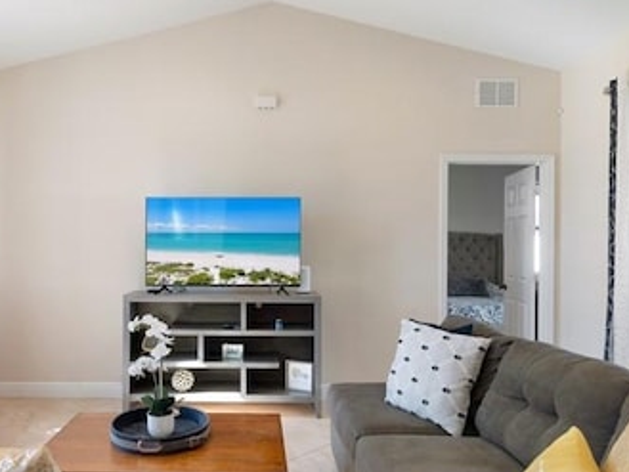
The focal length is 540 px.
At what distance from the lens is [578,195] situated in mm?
4160

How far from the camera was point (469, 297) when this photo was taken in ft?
22.8

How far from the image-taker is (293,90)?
14.0 feet

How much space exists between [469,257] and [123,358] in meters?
4.77

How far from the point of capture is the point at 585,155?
4.10 metres

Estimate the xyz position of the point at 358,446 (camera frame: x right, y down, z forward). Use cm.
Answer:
(17, 86, 219)

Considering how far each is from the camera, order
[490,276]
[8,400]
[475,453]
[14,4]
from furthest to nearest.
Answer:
[490,276] → [8,400] → [14,4] → [475,453]

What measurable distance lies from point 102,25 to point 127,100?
0.55 m

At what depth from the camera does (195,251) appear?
12.8 ft

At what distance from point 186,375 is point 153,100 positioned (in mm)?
2525

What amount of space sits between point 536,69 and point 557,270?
1561 millimetres

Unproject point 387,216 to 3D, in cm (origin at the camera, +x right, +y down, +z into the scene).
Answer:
(54, -14, 430)

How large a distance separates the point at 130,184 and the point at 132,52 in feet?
3.34

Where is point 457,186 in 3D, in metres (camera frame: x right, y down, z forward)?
(1.78, -0.61, 7.14)

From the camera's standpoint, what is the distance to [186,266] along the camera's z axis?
12.8 feet

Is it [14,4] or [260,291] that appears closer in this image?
[14,4]

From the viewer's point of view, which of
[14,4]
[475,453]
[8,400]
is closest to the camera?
[475,453]

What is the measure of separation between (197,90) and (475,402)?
302 cm

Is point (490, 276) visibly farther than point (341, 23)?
Yes

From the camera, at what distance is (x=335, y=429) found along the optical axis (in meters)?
2.69

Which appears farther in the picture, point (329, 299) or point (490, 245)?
point (490, 245)

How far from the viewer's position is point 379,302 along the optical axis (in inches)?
169

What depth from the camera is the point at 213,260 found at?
3.93 meters
